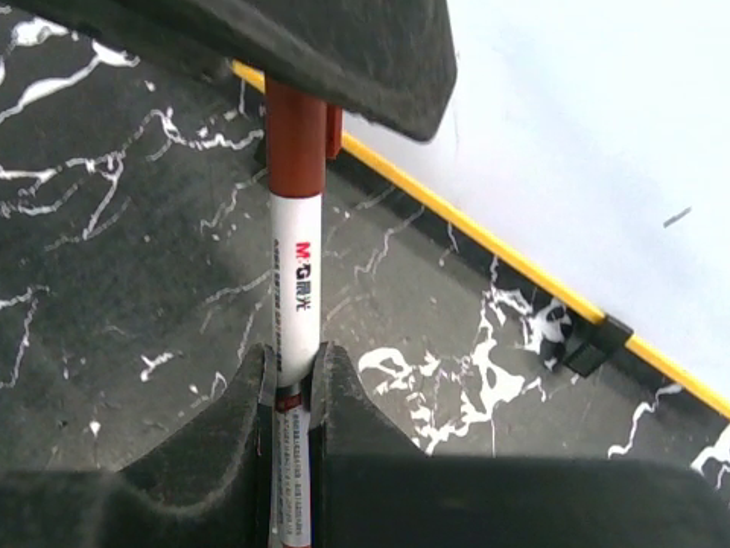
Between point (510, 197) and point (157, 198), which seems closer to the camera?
point (510, 197)

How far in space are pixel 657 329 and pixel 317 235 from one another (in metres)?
0.196

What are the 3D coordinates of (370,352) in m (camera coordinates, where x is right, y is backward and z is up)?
(0.002, -0.290, -0.034)

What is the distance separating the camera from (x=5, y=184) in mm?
277

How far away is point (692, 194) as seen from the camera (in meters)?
0.238

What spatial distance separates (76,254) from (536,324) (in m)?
0.205

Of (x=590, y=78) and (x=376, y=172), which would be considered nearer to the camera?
(x=590, y=78)

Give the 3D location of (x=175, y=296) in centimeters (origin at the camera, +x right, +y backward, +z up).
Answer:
(-8.2, -28.0, -1.0)

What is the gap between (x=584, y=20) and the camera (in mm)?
219

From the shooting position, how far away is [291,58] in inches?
3.01

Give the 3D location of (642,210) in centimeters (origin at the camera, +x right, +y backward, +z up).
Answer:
(10.2, -24.7, 2.3)

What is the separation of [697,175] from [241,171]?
0.596ft

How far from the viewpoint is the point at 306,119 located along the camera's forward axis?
116mm

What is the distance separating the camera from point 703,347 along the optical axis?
0.269 meters

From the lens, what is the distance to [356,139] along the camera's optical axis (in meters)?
0.273

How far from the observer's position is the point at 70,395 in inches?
10.49

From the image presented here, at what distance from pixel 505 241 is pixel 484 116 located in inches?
2.11

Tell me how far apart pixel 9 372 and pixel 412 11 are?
24.3cm

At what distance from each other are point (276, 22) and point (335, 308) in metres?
0.221

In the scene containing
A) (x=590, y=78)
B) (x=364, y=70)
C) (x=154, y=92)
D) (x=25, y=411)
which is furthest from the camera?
(x=154, y=92)

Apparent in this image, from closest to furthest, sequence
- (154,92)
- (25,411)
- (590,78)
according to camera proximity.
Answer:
1. (590,78)
2. (25,411)
3. (154,92)

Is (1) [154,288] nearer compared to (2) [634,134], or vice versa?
(2) [634,134]

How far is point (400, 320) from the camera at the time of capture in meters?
0.294
